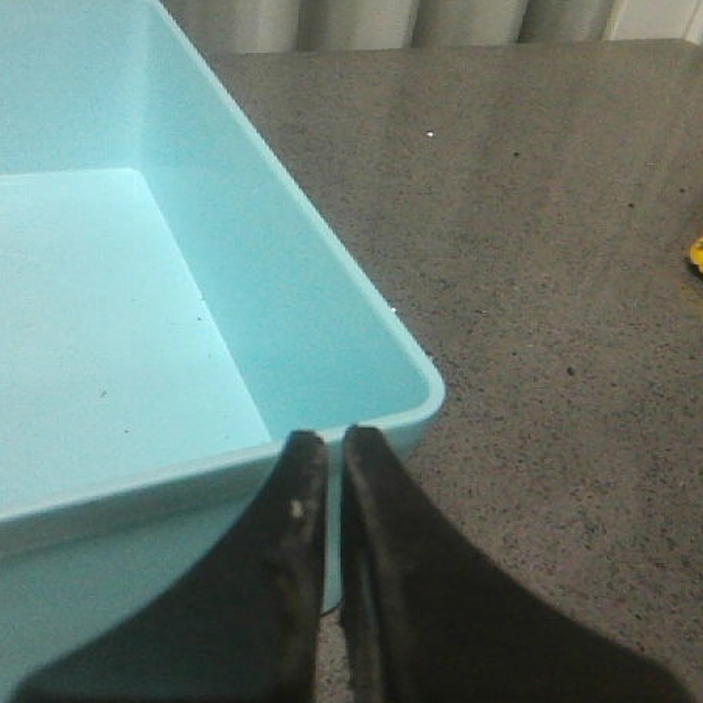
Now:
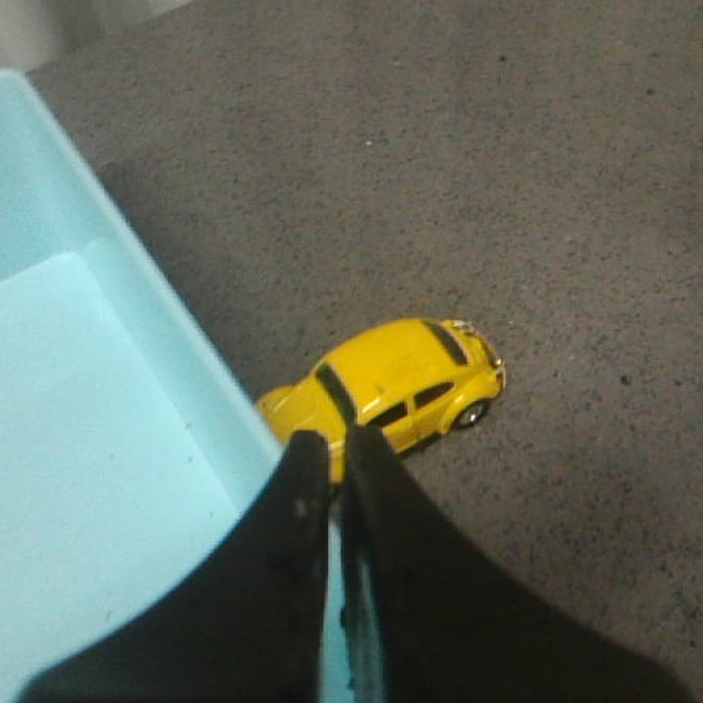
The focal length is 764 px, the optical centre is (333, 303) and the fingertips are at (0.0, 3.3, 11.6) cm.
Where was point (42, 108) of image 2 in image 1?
[177, 30]
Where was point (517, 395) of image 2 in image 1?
[478, 357]
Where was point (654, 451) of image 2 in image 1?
[583, 421]
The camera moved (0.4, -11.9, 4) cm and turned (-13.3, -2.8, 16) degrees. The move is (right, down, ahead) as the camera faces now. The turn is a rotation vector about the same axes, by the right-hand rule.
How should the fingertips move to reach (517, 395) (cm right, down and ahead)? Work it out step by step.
Match in image 1: (478, 357)
Lens distortion: small
Without the rotation = (478, 357) rotated by (13.3, 2.8, -16) degrees = (504, 131)
Disparity in y = 131 − 395 = -264 px
Pixels from centre = 131 − 303 = -172 px
Depth = (focal length × move down − pixels from centre × move ahead) ÷ disparity = (764 × (-11.9) − (-172) × 4) ÷ (-264) = (-9091.6 − (-688)) ÷ (-264) = -8403.6 ÷ (-264) = 31.8 cm
Right of the camera = (x − centre x) × depth ÷ focal length = (517 − 333) × 31.8 ÷ 764 = 7.7 cm
Down from the camera = (y − centre y) × depth ÷ focal length = (395 − 303) × 31.8 ÷ 764 = 3.8 cm
From the fingertips = (right, down, depth) − fingertips = (7.7, 3.8, 31.8) − (0.0, 3.3, 11.6) = (7.7, 0.5, 20.2) cm
Would closing now pinch that exact spot? no
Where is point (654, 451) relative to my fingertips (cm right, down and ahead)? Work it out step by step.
Match in image 1: (583, 421)
Lens distortion: small
Without the rotation = (583, 421) rotated by (13.3, 2.8, -16) degrees = (624, 165)
Disparity in y = 165 − 451 = -286 px
Pixels from centre = 165 − 303 = -138 px
Depth = (focal length × move down − pixels from centre × move ahead) ÷ disparity = (764 × (-11.9) − (-138) × 4) ÷ (-286) = (-9091.6 − (-552)) ÷ (-286) = -8539.6 ÷ (-286) = 29.9 cm
Right of the camera ≈ 12.4 cm
Down from the camera ≈ 5.8 cm
From the fingertips = (right, down, depth) − fingertips = (12.4, 5.8, 29.9) − (0.0, 3.3, 11.6) = (12.4, 2.5, 18.3) cm
Would closing now pinch that exact spot? no
